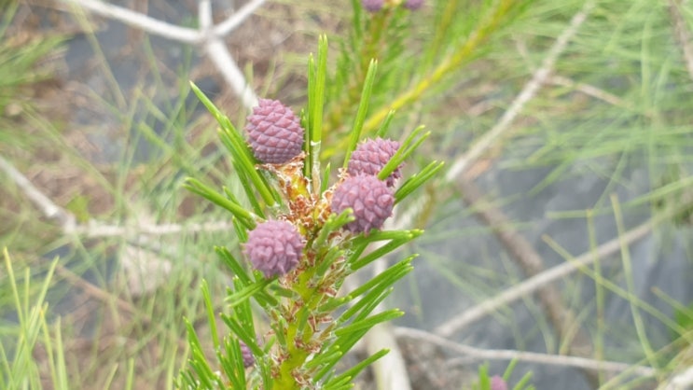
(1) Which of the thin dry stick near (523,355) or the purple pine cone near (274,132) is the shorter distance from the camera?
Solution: The purple pine cone, it seems.
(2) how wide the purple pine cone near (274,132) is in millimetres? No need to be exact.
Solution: That'd be about 11 mm.
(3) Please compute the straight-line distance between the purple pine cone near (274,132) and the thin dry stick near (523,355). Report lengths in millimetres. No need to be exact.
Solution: Roughly 225 mm in a straight line.
